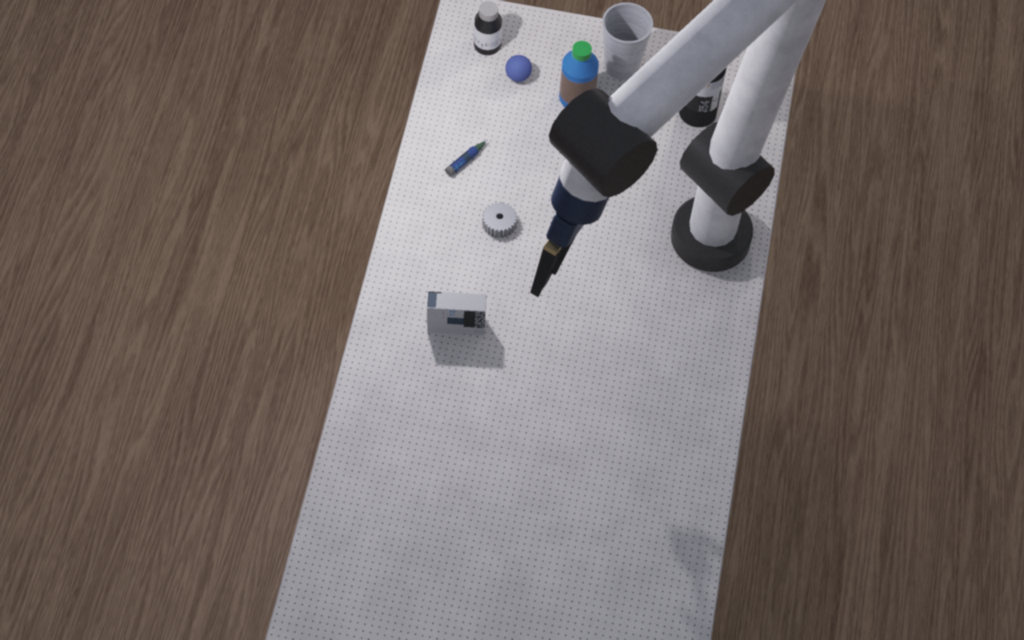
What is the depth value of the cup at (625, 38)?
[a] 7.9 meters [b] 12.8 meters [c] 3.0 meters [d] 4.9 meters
[c]
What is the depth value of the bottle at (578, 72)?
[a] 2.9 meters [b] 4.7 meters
[a]
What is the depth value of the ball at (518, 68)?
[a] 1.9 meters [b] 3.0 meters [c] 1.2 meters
[b]
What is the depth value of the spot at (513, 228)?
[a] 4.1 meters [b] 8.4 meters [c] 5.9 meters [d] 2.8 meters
[d]
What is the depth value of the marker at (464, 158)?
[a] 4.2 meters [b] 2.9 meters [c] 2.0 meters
[b]
